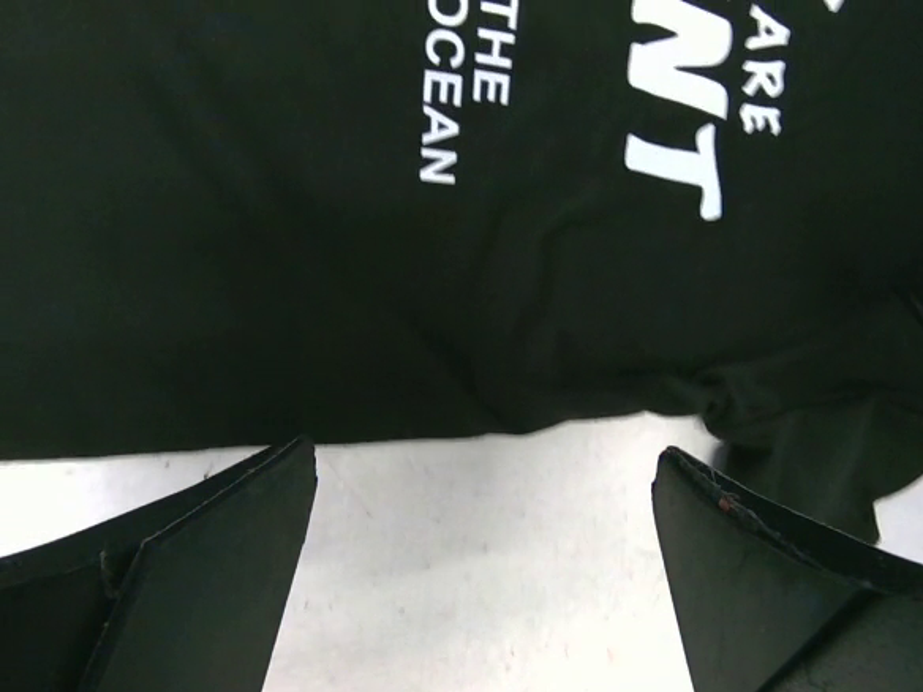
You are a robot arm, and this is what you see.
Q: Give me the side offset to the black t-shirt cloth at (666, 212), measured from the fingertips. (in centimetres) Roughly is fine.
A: right by 7 centimetres
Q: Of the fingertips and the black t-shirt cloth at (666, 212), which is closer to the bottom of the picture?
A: the fingertips
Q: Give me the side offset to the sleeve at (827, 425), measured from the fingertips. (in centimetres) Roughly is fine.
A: right by 16 centimetres
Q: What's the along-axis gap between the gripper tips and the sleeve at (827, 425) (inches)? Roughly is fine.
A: approximately 4 inches
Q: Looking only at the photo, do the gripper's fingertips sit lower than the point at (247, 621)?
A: no
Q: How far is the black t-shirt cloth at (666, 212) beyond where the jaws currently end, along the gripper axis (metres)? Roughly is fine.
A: approximately 0.12 metres
